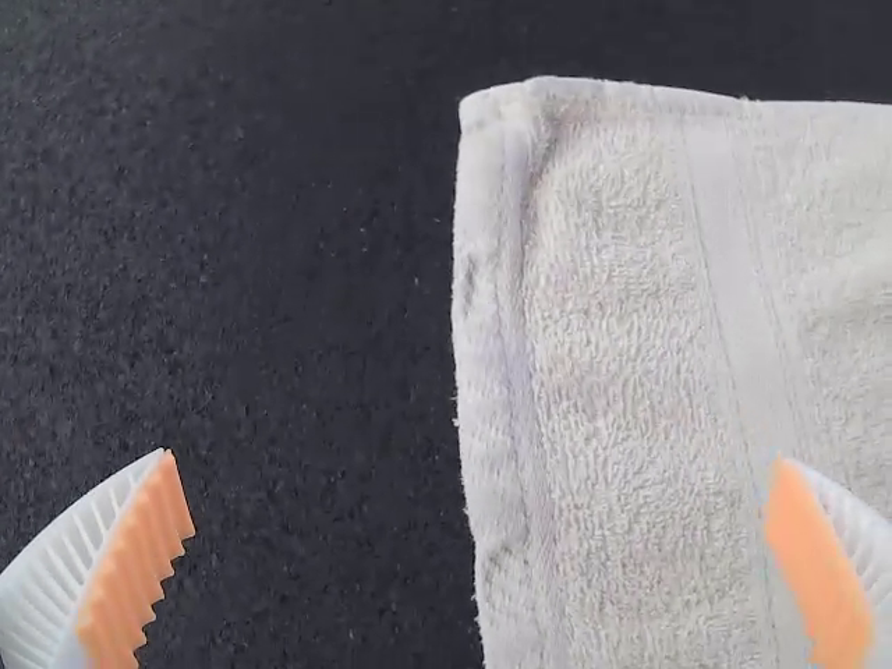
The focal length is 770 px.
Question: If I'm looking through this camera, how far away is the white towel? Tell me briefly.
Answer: 7.5 inches, roughly.

